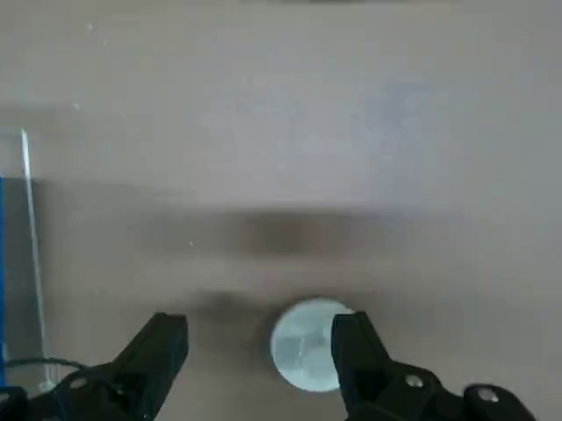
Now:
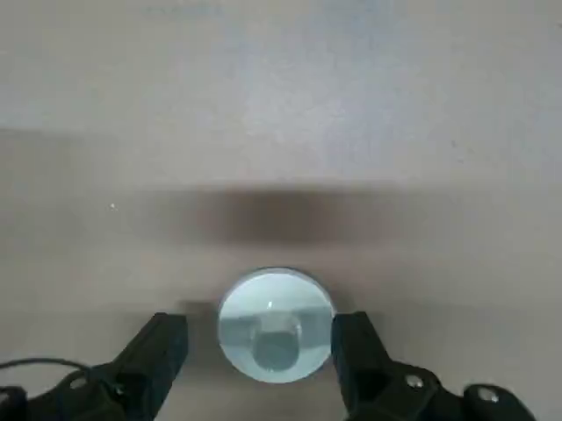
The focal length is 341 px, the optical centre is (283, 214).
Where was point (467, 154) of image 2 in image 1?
[471, 217]
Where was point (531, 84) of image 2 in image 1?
[520, 166]
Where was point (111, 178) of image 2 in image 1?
[193, 224]
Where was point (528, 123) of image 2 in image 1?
[518, 195]
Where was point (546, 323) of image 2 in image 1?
[533, 352]
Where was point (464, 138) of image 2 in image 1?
[468, 204]
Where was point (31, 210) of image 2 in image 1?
[127, 245]
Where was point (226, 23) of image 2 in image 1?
[289, 111]
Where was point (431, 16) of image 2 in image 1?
[445, 113]
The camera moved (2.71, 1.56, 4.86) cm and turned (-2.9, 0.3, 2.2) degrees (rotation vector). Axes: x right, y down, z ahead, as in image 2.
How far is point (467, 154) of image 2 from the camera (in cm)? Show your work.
Same point in image 1: (471, 217)
Lens distortion: small
Corrected for the turn = (471, 217) rotated by (2.9, -0.3, -2.2) degrees = (469, 193)
Disparity in y = 193 - 154 = 39 px
Pixels from centre = 193 - 214 = -21 px
Depth = (focal length × move down - pixels from centre × move ahead) / disparity = (341 × 1.56 - (-21) × 4.86) / 39 = (531.96 - (-102.06)) / 39 = 634.02 / 39 = 16.3 cm
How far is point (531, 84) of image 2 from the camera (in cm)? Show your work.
Same point in image 1: (520, 166)
Lens distortion: small
Corrected for the turn = (520, 166) rotated by (2.9, -0.3, -2.2) degrees = (517, 139)
Disparity in y = 139 - 84 = 55 px
Pixels from centre = 139 - 214 = -75 px
Depth = (focal length × move down - pixels from centre × move ahead) / disparity = (341 × 1.56 - (-75) × 4.86) / 55 = (531.96 - (-364.5)) / 55 = 896.46 / 55 = 16.3 cm
